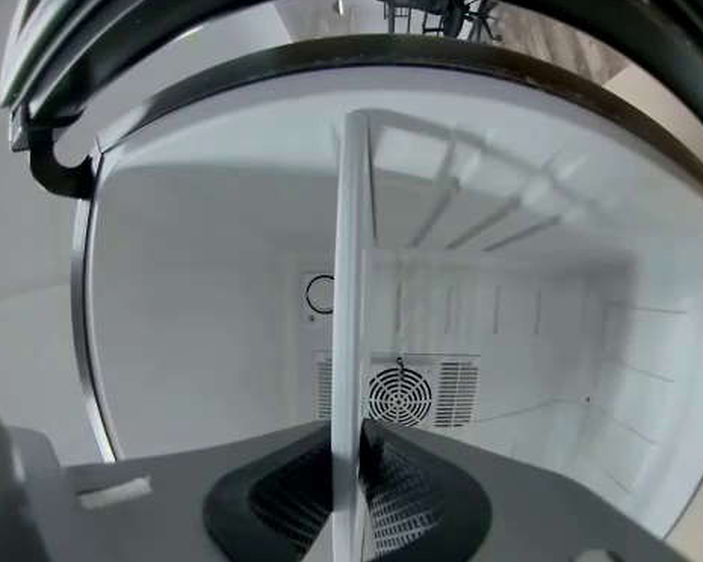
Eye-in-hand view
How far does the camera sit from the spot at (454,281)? 26.0 cm.
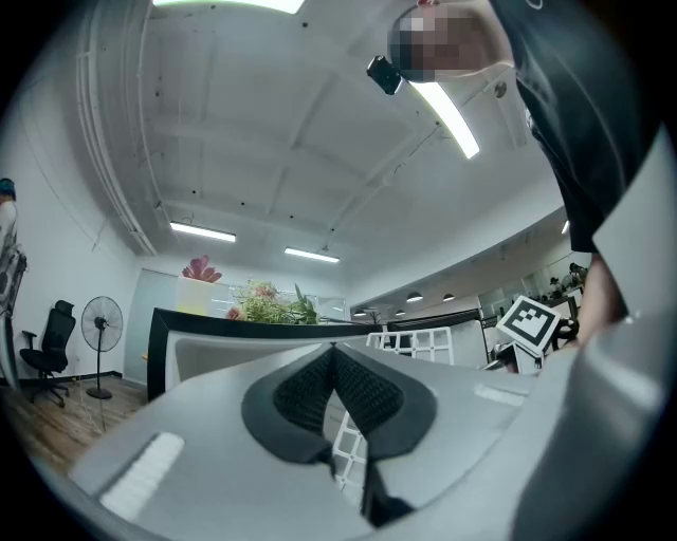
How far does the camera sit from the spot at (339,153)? 237.8 cm.
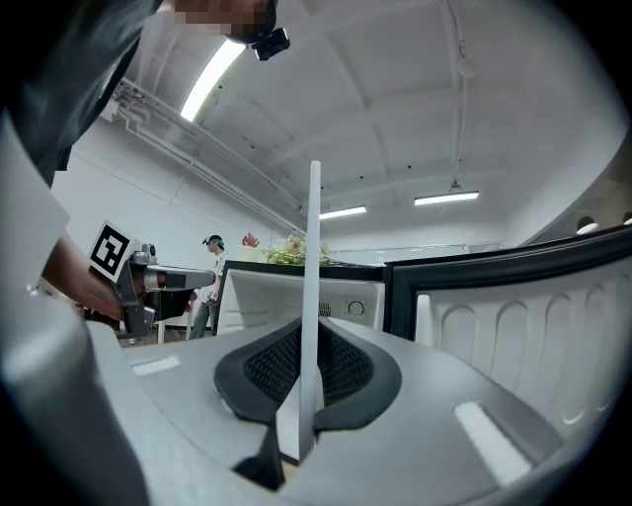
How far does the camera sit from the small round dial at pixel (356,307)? 42.0 cm.
